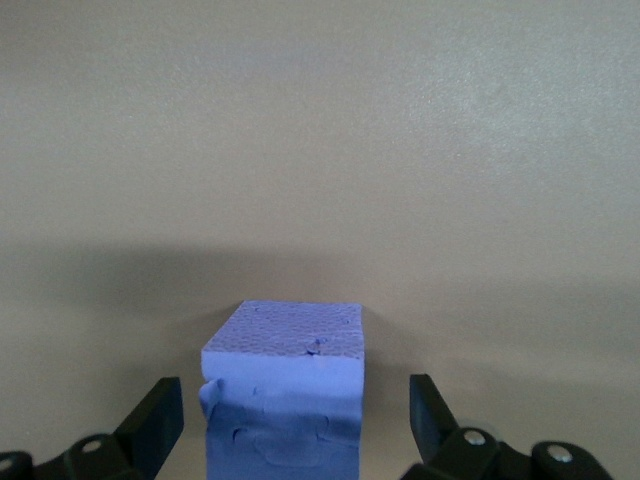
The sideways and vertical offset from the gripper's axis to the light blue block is 0.2 cm left and 2.3 cm up.
